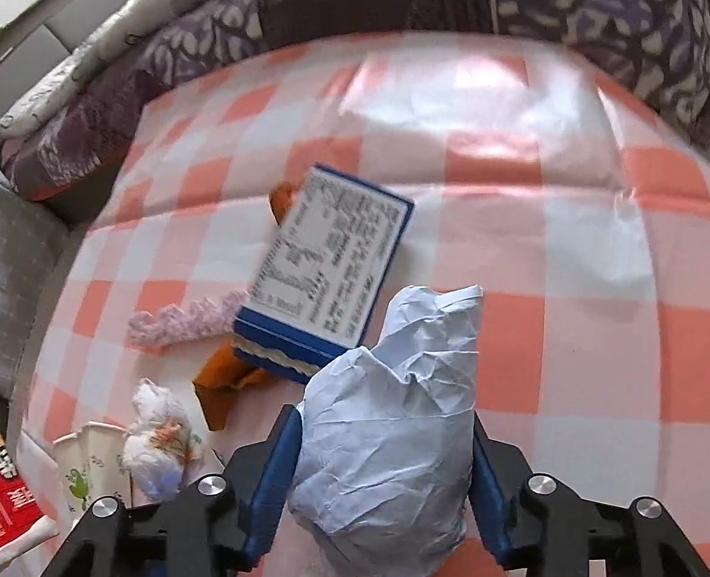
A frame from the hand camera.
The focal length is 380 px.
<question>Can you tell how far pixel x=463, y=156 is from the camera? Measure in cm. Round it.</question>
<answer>approx. 21cm</answer>
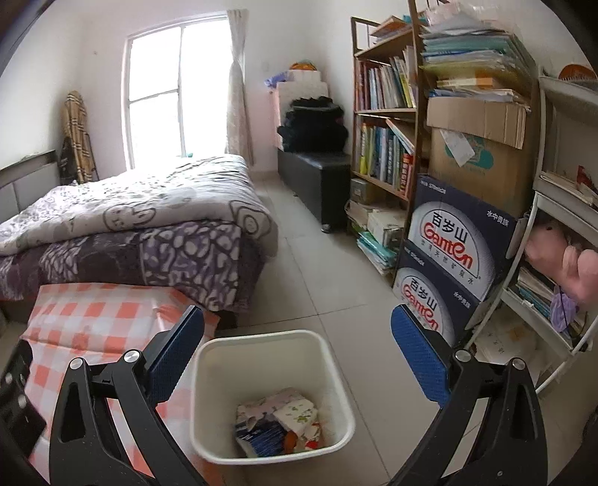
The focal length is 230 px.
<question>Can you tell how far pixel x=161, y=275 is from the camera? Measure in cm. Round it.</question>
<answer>approx. 52cm</answer>
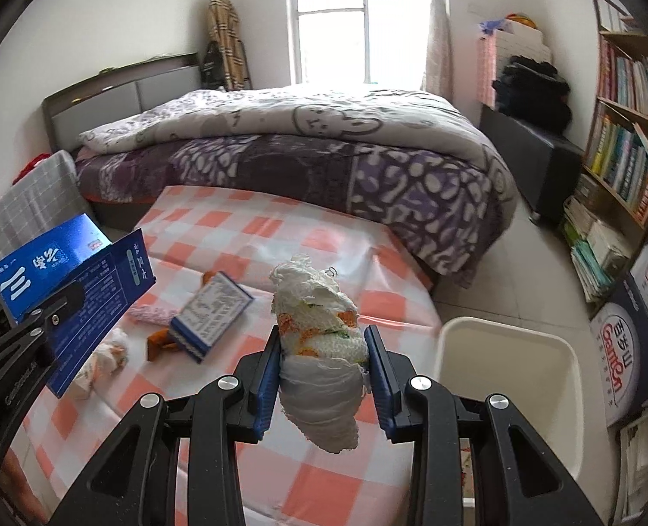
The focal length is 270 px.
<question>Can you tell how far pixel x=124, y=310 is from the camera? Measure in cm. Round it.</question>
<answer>approx. 17cm</answer>
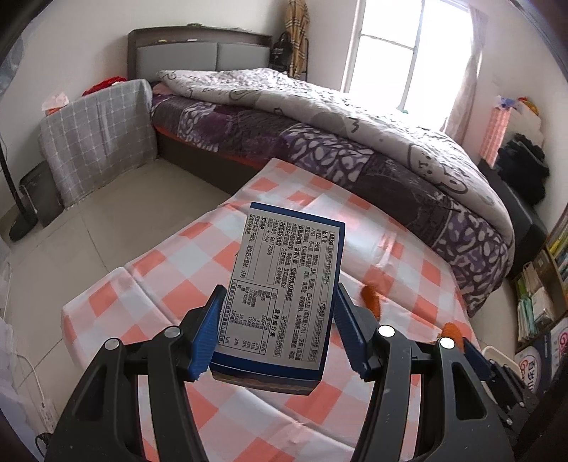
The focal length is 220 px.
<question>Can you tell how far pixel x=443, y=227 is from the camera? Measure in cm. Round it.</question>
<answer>approx. 44cm</answer>
